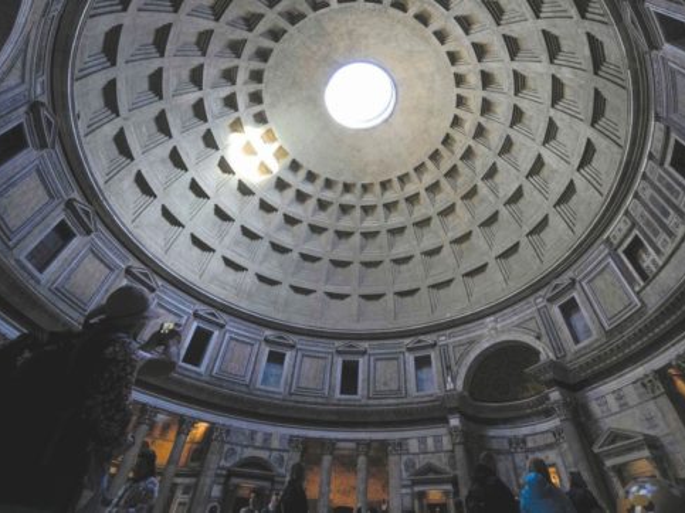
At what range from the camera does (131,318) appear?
4790 mm

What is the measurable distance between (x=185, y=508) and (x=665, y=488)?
17.4m

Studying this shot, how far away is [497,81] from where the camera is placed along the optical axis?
20.6 m

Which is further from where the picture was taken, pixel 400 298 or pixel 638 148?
pixel 400 298

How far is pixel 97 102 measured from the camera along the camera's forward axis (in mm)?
17406

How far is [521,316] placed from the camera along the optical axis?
19.1m

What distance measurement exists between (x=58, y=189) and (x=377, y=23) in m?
17.6

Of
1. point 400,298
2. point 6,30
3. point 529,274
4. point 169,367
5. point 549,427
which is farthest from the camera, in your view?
point 400,298

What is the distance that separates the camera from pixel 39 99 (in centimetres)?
1426

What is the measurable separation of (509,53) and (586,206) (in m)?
8.34

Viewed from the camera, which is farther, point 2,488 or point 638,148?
point 638,148

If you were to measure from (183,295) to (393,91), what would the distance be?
17304 mm

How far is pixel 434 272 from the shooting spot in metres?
24.0

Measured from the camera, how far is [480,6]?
18290 millimetres

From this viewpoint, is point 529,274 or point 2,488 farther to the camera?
point 529,274

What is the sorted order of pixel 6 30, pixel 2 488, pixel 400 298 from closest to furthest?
pixel 2 488
pixel 6 30
pixel 400 298

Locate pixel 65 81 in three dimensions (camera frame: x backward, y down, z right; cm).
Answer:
(-1465, -630, -989)

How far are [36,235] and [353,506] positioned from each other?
17.5 metres

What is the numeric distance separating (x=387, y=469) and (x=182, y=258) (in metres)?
15.0

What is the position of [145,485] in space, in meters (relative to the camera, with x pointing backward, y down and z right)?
(-5.72, 3.26, -2.78)

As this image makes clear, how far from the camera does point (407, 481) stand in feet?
56.3

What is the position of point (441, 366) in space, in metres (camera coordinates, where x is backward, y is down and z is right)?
(-20.25, 5.77, 5.26)

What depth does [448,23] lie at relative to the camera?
65.5 ft
